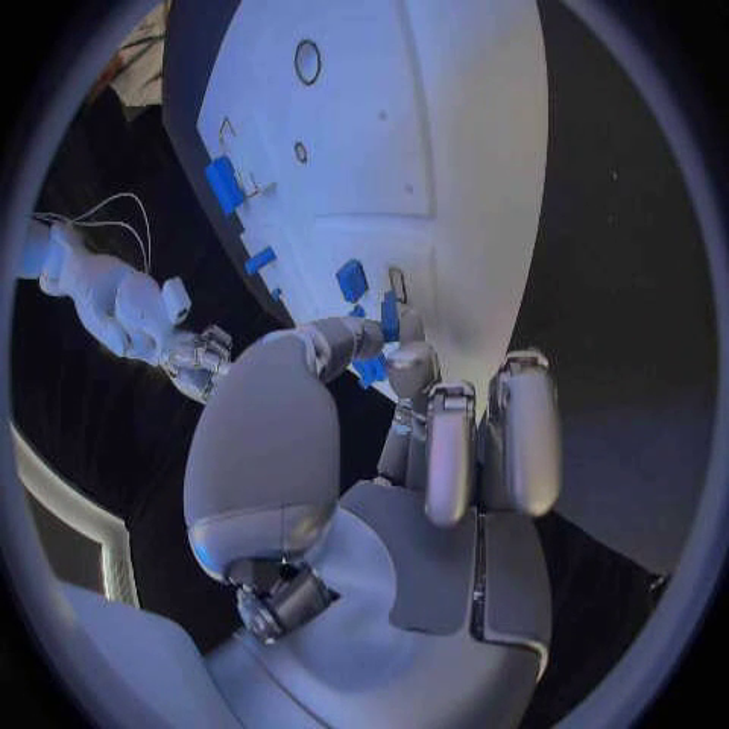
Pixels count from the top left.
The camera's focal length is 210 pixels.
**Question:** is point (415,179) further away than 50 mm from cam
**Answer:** yes

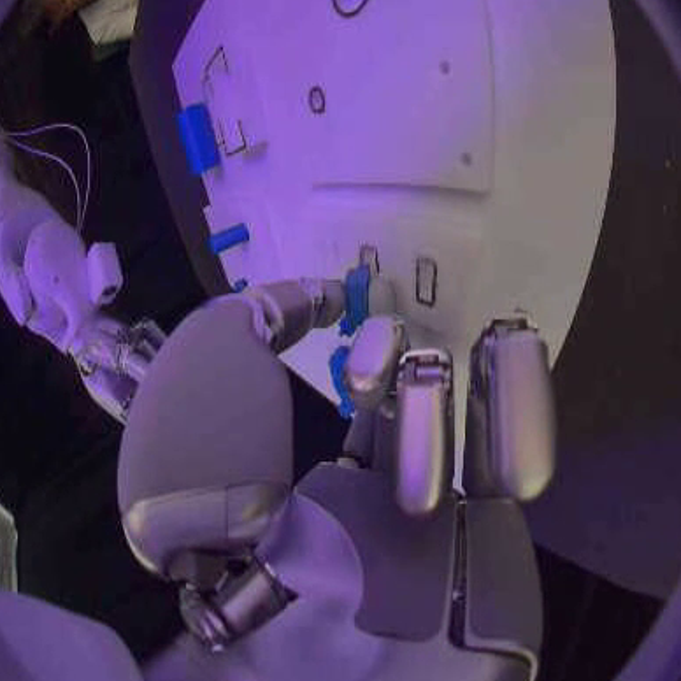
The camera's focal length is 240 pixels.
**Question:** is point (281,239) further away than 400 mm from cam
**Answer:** no

